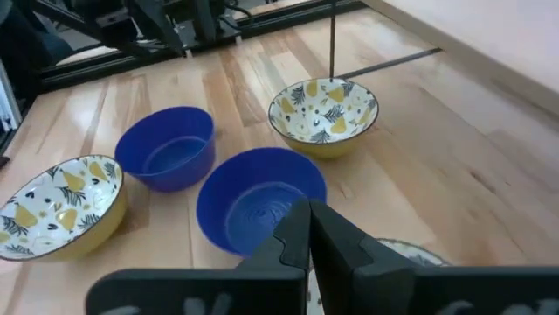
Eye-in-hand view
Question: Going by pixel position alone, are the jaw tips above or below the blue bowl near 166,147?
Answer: Below.

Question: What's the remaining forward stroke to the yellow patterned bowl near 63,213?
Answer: 170 millimetres.

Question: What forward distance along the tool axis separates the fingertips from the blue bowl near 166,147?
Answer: 272 millimetres.

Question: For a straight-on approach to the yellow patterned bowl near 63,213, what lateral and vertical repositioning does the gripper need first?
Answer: Left: 248 millimetres; down: 108 millimetres.

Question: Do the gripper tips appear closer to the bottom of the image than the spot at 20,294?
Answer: No.

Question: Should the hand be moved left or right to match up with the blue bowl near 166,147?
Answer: Left.

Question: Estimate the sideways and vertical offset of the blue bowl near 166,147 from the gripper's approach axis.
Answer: Left: 167 millimetres; down: 65 millimetres.

